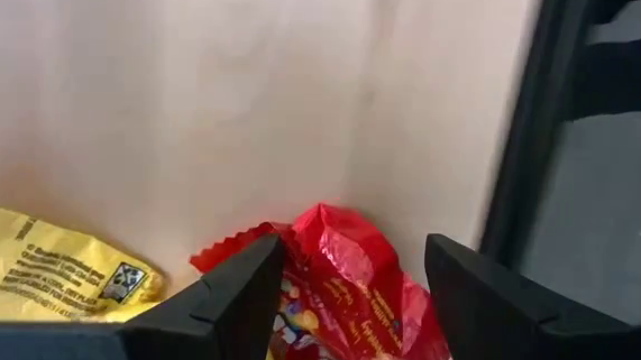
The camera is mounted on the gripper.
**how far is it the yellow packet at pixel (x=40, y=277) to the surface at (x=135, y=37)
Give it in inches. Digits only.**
2.8

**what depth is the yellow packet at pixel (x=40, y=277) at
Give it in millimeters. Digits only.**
100

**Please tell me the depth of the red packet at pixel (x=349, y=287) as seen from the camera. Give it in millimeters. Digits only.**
101

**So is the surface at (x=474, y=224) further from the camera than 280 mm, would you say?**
no

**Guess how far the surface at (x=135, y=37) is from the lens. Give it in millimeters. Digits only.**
98

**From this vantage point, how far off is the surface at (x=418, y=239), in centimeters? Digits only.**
12.9

